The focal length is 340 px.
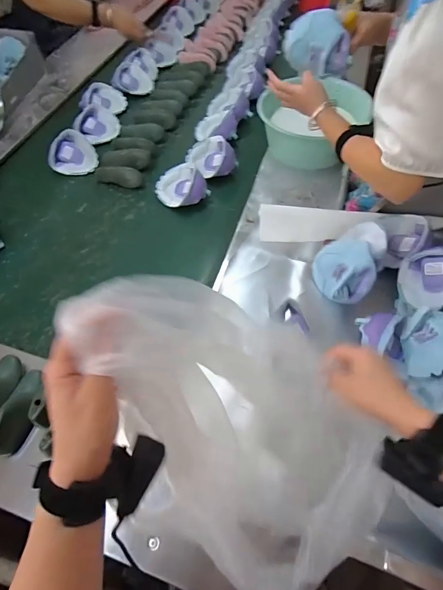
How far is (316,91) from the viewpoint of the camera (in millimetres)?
695

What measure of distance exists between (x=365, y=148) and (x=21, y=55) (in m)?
1.288

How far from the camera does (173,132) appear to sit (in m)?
1.137

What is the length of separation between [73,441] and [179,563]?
411 mm

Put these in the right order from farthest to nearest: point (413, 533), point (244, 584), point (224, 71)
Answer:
1. point (224, 71)
2. point (413, 533)
3. point (244, 584)

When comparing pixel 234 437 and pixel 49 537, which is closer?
pixel 49 537

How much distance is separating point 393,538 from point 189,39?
5.736ft

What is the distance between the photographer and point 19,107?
1.181 m

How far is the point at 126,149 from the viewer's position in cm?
102.9

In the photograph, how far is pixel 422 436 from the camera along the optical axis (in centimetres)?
31.4

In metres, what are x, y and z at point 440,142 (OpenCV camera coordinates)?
(0.349, -0.243, 0.542)

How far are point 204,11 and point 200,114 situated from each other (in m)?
0.803

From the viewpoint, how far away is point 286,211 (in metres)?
0.856

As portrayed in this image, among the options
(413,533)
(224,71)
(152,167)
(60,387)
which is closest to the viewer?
(60,387)

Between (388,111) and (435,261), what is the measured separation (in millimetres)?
301

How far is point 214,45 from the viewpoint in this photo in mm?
1348

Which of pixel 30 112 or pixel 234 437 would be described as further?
pixel 30 112

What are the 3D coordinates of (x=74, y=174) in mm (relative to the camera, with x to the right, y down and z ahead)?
(-447, -368, 1036)

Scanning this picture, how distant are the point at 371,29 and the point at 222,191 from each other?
19.02 inches

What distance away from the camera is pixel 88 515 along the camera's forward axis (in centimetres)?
27.2

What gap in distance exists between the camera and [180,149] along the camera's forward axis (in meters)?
1.089

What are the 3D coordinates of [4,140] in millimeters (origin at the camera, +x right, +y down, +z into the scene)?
(-681, -486, 1070)
